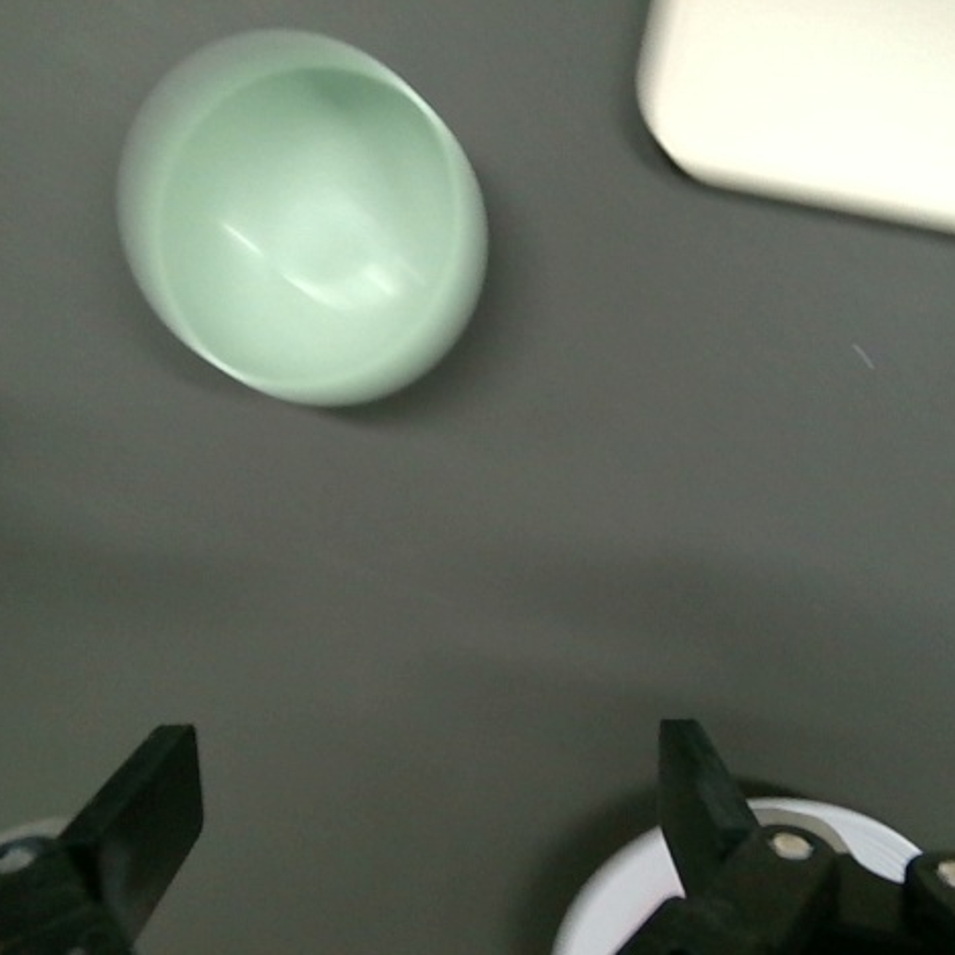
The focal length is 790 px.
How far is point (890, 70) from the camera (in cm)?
33.7
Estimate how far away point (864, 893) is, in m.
0.102
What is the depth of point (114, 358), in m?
0.374
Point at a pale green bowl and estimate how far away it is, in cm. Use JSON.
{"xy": [301, 212], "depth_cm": 35.8}
